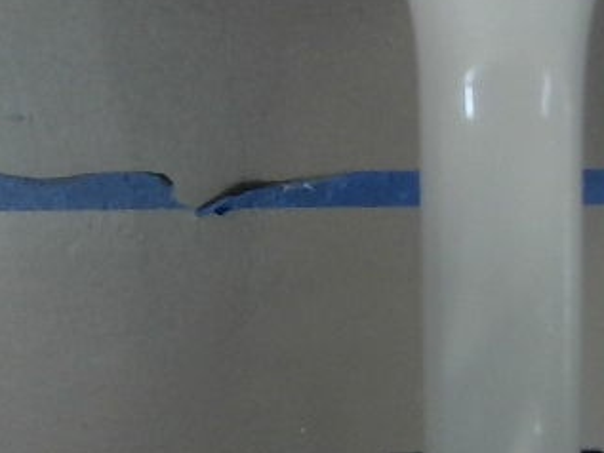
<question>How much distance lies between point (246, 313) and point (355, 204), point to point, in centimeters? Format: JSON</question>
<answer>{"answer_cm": 4}</answer>
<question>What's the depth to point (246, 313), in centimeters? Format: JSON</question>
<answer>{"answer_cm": 23}</answer>
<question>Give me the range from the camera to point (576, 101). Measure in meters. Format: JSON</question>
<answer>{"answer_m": 0.12}</answer>
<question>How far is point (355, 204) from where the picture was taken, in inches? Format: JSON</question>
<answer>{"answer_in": 8}</answer>
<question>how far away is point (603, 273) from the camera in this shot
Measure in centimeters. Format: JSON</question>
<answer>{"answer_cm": 22}</answer>
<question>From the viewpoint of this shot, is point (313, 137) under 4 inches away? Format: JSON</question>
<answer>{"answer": false}</answer>
